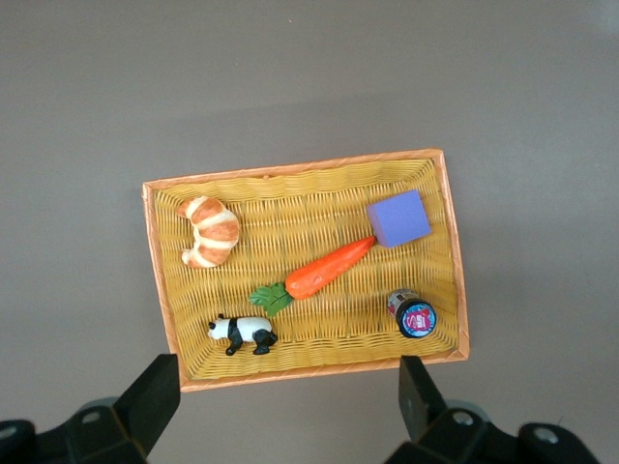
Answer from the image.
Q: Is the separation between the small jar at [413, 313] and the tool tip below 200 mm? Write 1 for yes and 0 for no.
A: 0
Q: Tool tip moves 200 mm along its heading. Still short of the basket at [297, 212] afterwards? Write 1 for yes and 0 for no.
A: 1
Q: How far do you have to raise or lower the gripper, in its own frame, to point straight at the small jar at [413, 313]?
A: down: 61 mm
